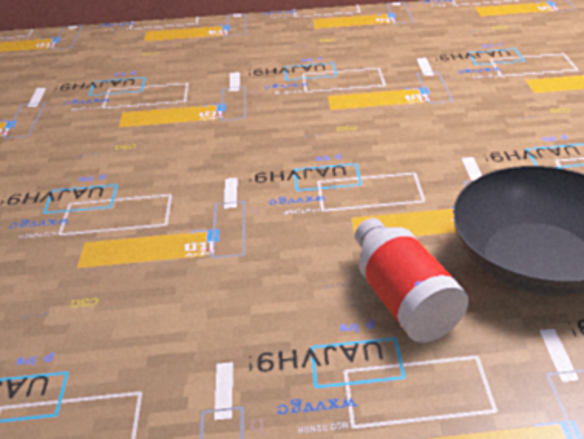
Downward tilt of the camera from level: 37 degrees
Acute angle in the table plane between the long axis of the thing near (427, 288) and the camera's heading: 19 degrees
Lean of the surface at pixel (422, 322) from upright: 0 degrees
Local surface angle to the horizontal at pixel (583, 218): 46 degrees
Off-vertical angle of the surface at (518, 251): 90 degrees
